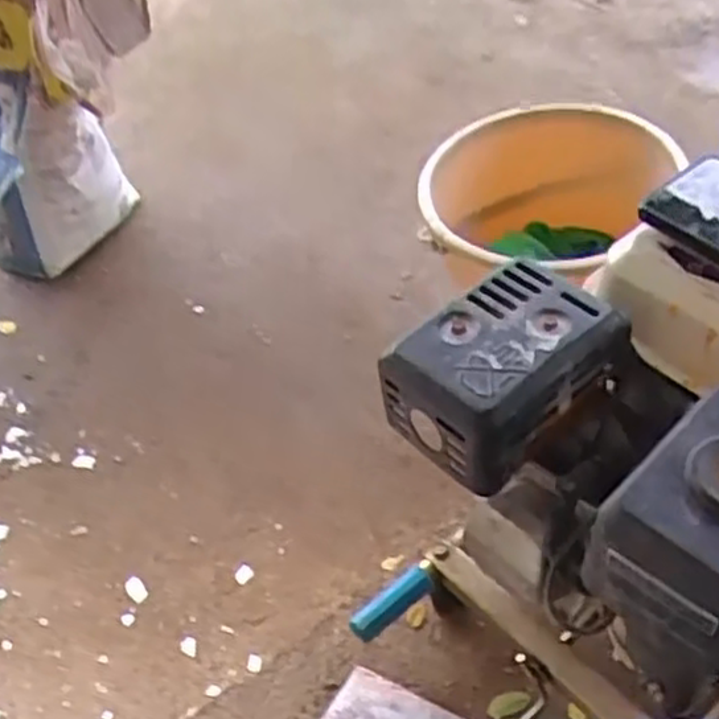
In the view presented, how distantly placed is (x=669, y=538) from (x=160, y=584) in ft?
2.650

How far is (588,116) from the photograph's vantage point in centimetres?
108.8

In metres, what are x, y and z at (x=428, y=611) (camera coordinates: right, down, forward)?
(0.065, 0.235, 0.832)

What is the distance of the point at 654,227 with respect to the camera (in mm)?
584

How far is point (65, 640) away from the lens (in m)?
1.082

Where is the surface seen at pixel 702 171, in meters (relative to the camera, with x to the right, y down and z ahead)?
(0.224, -0.122, 0.595)

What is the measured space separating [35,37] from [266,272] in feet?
1.666

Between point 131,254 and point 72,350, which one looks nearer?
point 72,350

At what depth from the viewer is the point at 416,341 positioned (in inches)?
21.81

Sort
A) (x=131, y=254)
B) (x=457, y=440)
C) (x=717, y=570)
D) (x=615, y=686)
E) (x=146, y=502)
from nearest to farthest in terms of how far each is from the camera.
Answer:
(x=717, y=570) → (x=457, y=440) → (x=615, y=686) → (x=146, y=502) → (x=131, y=254)

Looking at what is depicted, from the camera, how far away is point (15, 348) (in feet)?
4.656

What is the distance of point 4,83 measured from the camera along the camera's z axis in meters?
1.395

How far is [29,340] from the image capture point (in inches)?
56.00

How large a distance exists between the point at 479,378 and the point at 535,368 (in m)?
0.034

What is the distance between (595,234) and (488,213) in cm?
15.1

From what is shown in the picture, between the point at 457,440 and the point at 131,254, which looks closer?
the point at 457,440

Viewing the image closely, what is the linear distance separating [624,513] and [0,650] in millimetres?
879

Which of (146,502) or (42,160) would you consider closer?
(146,502)

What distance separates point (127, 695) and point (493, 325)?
27.62 inches

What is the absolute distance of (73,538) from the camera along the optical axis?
3.855 feet

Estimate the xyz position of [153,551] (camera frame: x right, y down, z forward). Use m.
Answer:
(-0.252, 0.239, 1.142)

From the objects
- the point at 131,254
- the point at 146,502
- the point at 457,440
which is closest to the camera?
the point at 457,440

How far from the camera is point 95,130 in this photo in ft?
4.688
